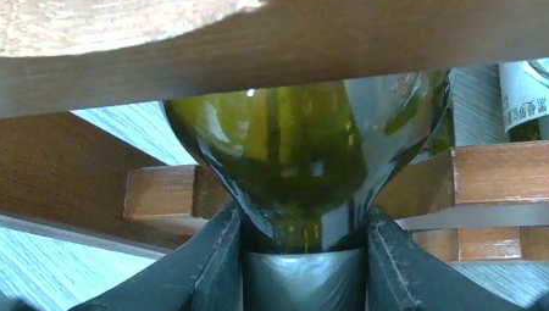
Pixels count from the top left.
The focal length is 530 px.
Prompt: Estimate how far the wine bottle at (309, 139) lies from the spot at pixel (412, 212) in the physical scene.
a) 9.9 centimetres b) 5.7 centimetres c) 30.1 centimetres d) 17.3 centimetres
Response: b)

Prompt: How far off is the wine bottle at (309, 139) from whoever took this picture?
a) 4.9 centimetres b) 9.4 centimetres c) 2.6 centimetres
Response: b)

Prompt: In this picture, how far from the camera is the spot at pixel (173, 203)?
a) 7.4 centimetres b) 3.7 centimetres c) 1.8 centimetres d) 15.0 centimetres
Response: d)

Prompt: camera to the spot at pixel (532, 276) longer than camera to the spot at pixel (243, 227)?
a) Yes b) No
Response: a)

Prompt: Range to the spot at pixel (353, 290)?
a) 1.8 centimetres b) 0.9 centimetres c) 4.0 centimetres d) 8.5 centimetres
Response: d)

Prompt: What's the camera depth reading for the spot at pixel (481, 278)?
a) 25.6 centimetres b) 16.3 centimetres
Response: a)

Prompt: How far off is the spot at pixel (414, 295) from whoever took this picture?
a) 8.1 centimetres b) 14.4 centimetres
Response: a)

